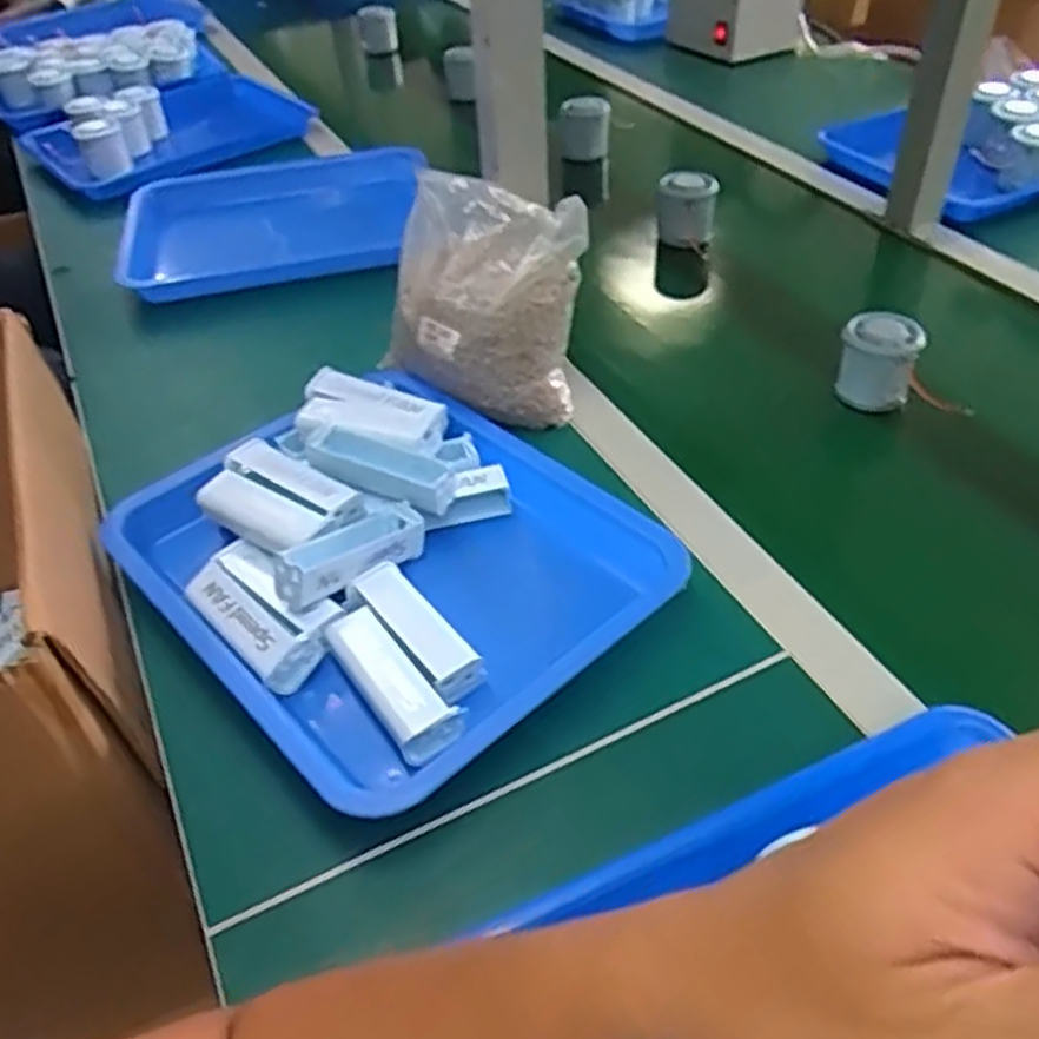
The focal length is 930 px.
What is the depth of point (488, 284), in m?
0.652
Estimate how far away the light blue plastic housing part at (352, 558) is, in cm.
58.9
